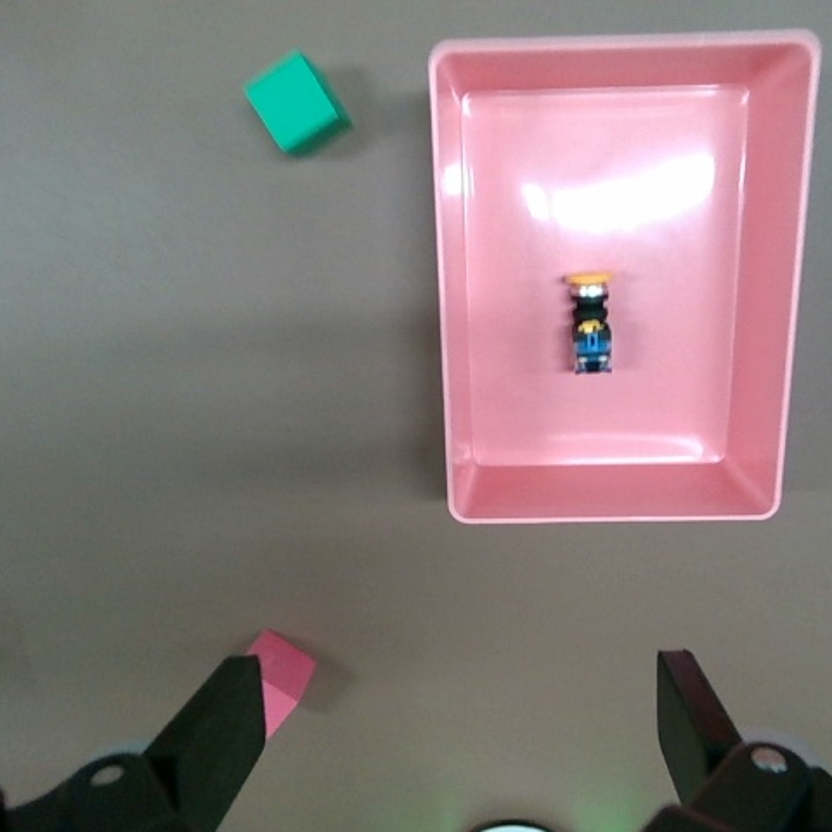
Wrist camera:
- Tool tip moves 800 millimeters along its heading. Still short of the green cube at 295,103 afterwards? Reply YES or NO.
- NO
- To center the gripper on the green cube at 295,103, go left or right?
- Left
